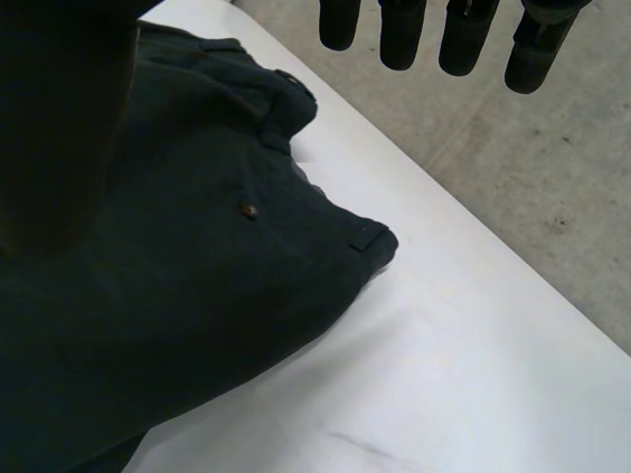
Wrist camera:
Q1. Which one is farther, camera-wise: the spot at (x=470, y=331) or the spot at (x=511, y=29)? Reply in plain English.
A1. The spot at (x=511, y=29).

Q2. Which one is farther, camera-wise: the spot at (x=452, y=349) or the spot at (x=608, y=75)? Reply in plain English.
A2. The spot at (x=608, y=75).

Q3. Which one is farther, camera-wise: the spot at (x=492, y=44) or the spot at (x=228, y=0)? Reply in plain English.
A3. The spot at (x=228, y=0).

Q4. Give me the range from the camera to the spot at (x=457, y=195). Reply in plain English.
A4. The depth is 709 mm.

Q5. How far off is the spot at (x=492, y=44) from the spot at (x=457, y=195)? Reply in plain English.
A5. Looks like 232 mm.

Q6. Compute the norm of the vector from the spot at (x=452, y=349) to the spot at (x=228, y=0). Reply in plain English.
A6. 835 mm

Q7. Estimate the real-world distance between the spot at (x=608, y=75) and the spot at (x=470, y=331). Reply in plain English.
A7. It's about 391 mm.

